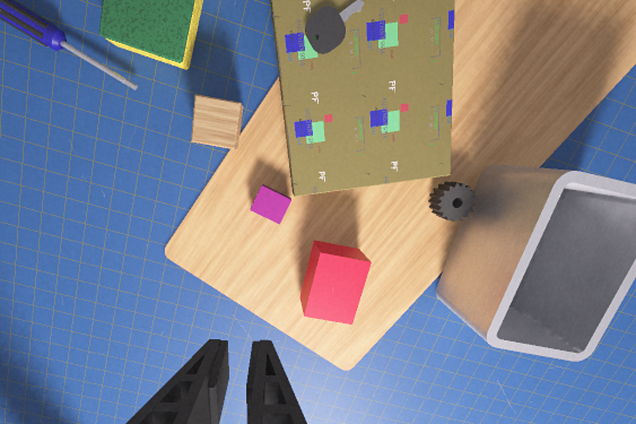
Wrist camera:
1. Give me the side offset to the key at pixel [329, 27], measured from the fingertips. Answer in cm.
4.7 cm right.
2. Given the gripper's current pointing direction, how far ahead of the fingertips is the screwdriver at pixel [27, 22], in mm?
Approx. 214 mm.
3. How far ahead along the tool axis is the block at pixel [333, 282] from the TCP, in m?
Approx. 0.199 m.
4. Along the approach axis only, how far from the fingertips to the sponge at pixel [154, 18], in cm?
Approx. 20.5 cm.
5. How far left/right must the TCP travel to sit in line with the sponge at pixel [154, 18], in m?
0.082 m left.
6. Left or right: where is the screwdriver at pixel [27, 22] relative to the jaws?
Left.
